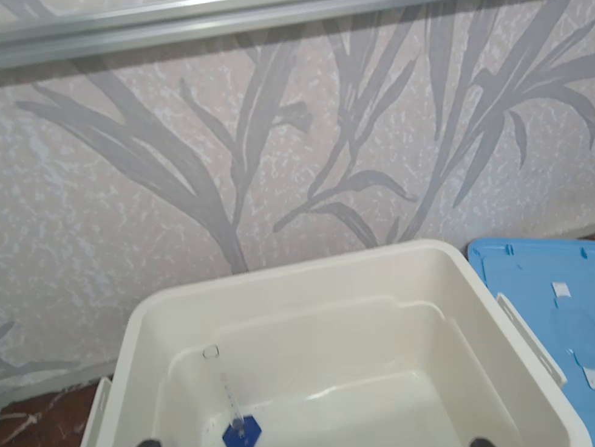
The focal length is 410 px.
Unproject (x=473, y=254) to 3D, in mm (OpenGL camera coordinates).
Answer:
(281, -47, -640)

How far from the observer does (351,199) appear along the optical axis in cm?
57.0

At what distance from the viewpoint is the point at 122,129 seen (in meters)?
0.455

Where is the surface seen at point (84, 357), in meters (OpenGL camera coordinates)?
(-0.300, -0.177, -0.589)

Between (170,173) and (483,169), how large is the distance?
441 mm

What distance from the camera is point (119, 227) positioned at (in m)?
0.508

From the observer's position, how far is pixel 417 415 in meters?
0.452

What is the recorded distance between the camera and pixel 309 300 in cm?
42.9

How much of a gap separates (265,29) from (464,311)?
0.338m

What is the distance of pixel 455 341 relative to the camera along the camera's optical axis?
1.326ft

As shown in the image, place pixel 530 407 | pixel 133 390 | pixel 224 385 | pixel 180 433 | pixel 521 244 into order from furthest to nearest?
1. pixel 521 244
2. pixel 224 385
3. pixel 180 433
4. pixel 133 390
5. pixel 530 407

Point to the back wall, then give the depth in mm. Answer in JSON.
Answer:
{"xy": [176, 151], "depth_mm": 481}

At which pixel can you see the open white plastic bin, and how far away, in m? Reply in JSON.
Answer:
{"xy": [334, 322], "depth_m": 0.444}

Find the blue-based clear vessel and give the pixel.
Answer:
(237,422)

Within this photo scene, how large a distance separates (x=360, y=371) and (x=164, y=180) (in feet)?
1.032

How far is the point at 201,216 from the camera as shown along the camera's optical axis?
527mm

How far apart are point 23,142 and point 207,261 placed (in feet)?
0.791

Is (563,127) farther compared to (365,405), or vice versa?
(563,127)

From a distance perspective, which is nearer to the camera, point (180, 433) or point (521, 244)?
point (180, 433)

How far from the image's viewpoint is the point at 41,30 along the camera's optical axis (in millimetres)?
361
